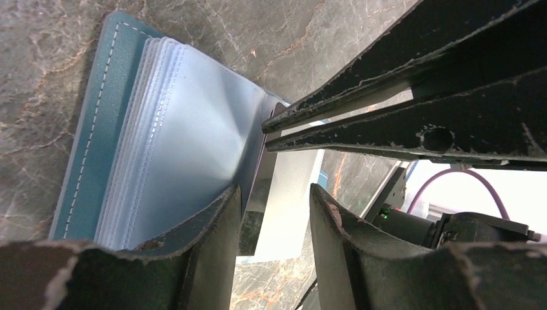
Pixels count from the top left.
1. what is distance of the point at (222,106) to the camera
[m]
0.124 m
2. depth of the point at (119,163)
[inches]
3.9 in
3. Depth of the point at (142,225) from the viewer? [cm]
10.7 cm
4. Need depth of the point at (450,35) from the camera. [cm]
7.6 cm
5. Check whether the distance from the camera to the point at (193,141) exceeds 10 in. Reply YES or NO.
NO
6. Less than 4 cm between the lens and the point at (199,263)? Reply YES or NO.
NO
